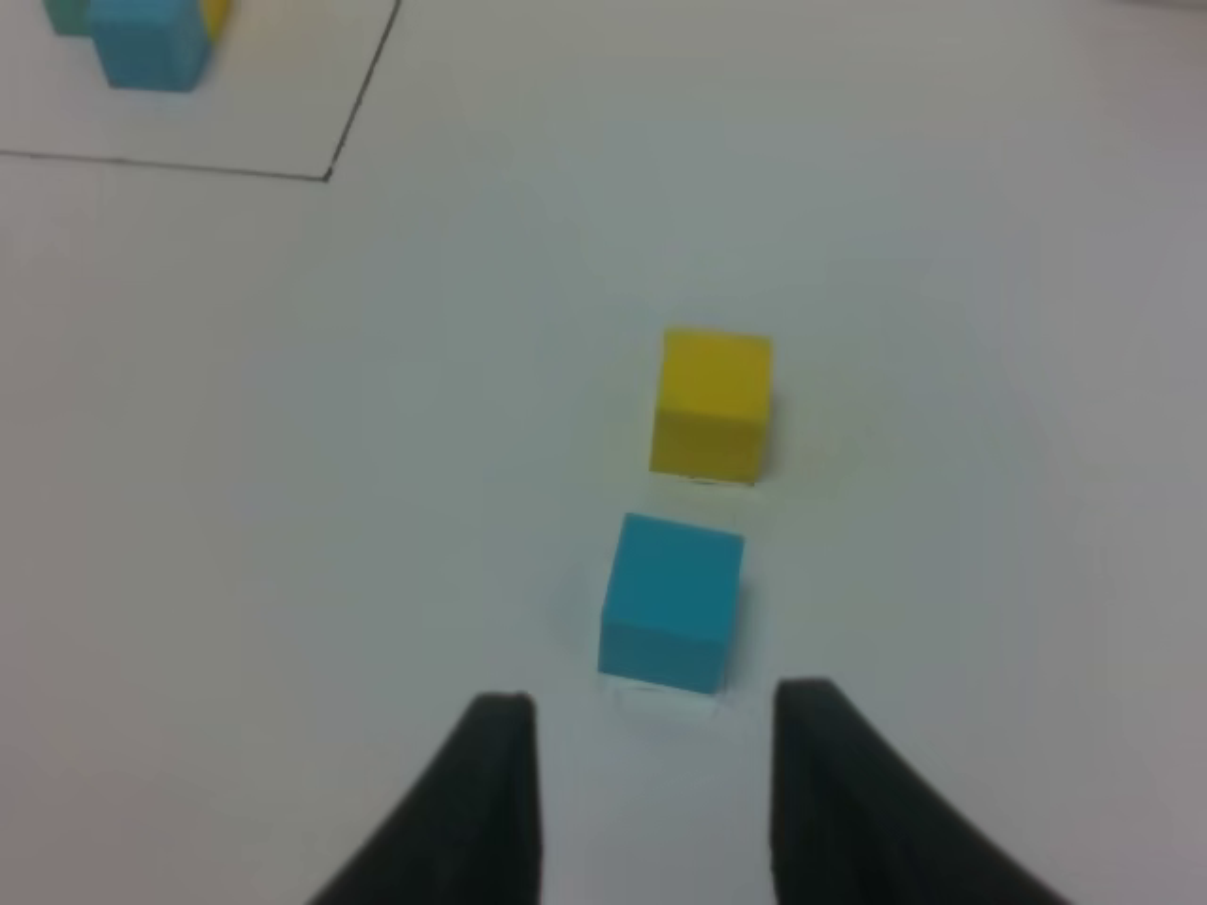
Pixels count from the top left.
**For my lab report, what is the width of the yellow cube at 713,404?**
Somewhere near 4.1 cm.

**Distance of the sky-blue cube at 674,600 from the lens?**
Somewhere near 36.6 cm.

